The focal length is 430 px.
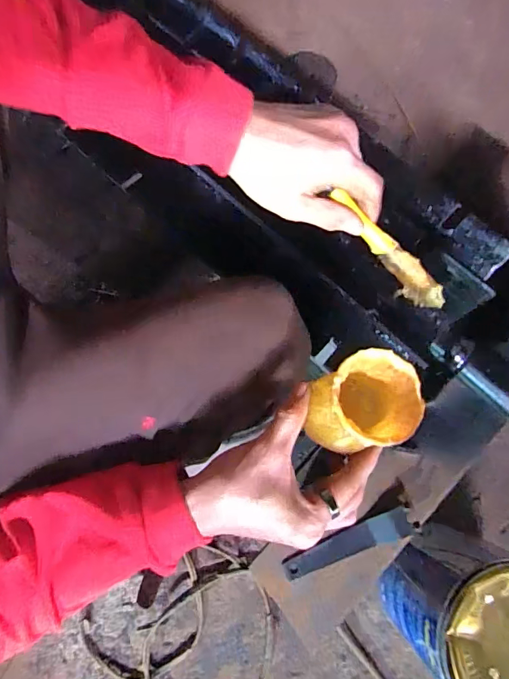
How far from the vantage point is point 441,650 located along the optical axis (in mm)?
418

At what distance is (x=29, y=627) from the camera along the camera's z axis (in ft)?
0.944

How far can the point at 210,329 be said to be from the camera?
1.127 ft

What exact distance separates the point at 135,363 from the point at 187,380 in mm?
42

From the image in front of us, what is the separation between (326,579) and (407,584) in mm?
168

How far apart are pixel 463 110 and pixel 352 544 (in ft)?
2.575

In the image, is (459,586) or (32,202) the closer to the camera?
(459,586)

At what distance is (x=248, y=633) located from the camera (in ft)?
1.967

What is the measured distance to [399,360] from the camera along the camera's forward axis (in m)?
0.274

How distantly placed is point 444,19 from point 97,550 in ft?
3.337

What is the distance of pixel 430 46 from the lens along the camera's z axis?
2.570 feet

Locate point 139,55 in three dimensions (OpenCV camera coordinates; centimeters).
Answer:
(-7.0, -17.2, 26.2)

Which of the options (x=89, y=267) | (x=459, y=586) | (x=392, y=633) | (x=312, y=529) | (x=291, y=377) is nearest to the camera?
(x=312, y=529)

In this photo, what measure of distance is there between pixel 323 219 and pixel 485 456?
0.533m

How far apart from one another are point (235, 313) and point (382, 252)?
5.06 inches

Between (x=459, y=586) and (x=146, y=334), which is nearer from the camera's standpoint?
(x=146, y=334)

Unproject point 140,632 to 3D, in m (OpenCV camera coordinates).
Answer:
(-0.159, 0.406, 0.599)

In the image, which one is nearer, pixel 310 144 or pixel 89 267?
pixel 310 144

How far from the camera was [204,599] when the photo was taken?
608mm

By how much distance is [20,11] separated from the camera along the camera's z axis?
9.53 inches

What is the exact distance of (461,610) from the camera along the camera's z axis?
42.8 cm

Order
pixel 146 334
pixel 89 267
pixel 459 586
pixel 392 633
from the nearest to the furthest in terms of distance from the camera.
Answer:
pixel 146 334 → pixel 459 586 → pixel 392 633 → pixel 89 267

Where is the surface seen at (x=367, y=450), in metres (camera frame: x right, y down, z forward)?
(0.081, 0.079, 0.309)
